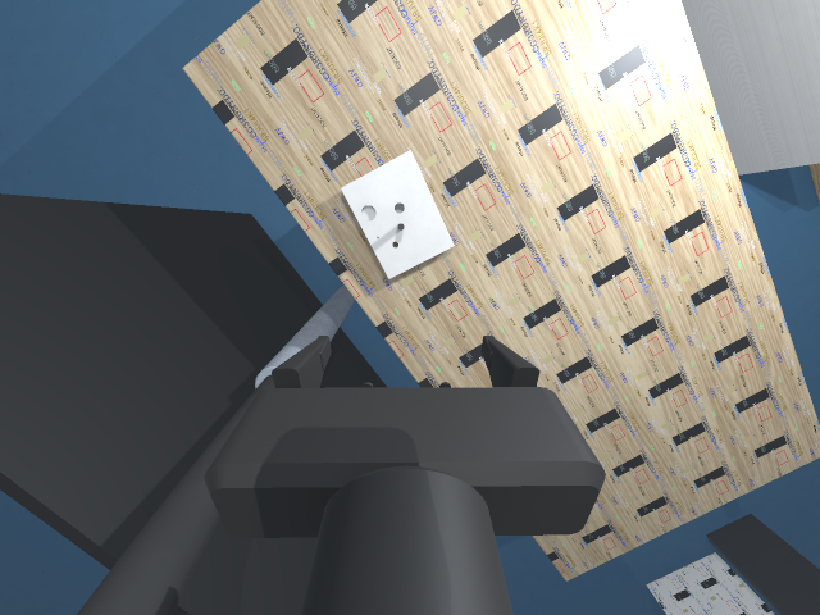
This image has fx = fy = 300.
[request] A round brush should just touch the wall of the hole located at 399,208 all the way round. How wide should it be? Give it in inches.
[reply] 0.7 inches.
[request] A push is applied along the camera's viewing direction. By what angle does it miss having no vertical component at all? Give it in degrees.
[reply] 75 deg.
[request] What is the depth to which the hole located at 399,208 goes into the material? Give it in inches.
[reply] 0.7 inches.
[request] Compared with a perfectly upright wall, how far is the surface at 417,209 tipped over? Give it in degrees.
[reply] 90 deg.
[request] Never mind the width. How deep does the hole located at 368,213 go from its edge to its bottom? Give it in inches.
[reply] 0.3 inches.
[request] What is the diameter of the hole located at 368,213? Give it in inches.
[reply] 1.0 inches.
